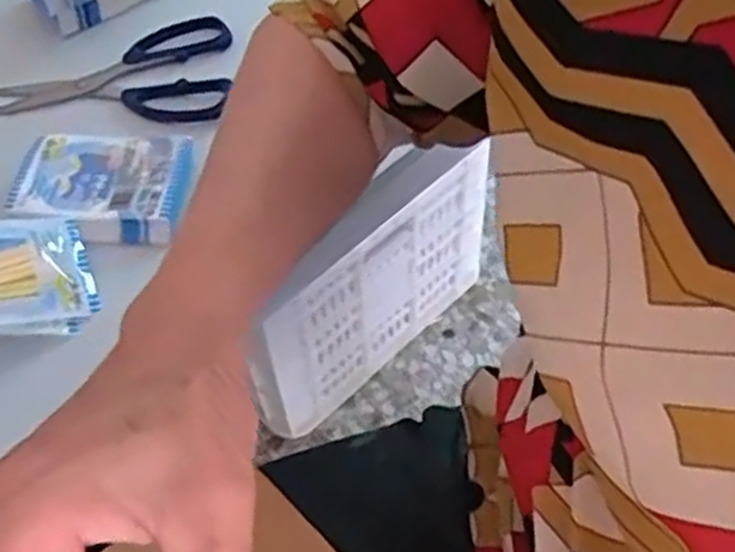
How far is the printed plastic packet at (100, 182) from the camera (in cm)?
52.3
